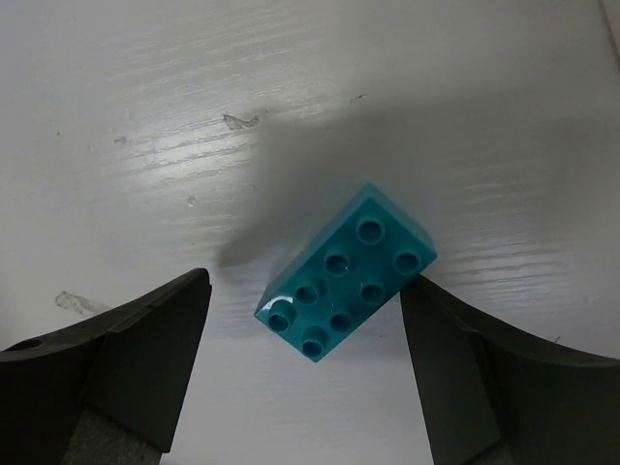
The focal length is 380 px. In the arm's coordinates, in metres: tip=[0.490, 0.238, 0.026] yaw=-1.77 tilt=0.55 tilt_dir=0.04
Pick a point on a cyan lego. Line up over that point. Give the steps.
Cyan lego: at (371, 249)
Where the gripper would land: (303, 278)
Offset right in the image: about 0.026 m
Offset up in the image: about 0.019 m
Image right, in the arm's axes = (cos(yaw), sin(yaw)) = (cos(-1.77), sin(-1.77)) = (-0.198, -0.980)
Image up, in the arm's axes = (-sin(yaw), cos(yaw)) = (0.980, -0.198)
Move = offset right * image right + offset up * image up = 0.026 * (-0.198, -0.980) + 0.019 * (0.980, -0.198) = (0.013, -0.029) m
Target = tip + move = (0.490, 0.238) + (0.013, -0.029) = (0.503, 0.209) m
Length of the move = sqrt(0.013^2 + (-0.029)^2) = 0.032 m
Lined up already (within 0.02 m)? 0.032 >= 0.02, so no
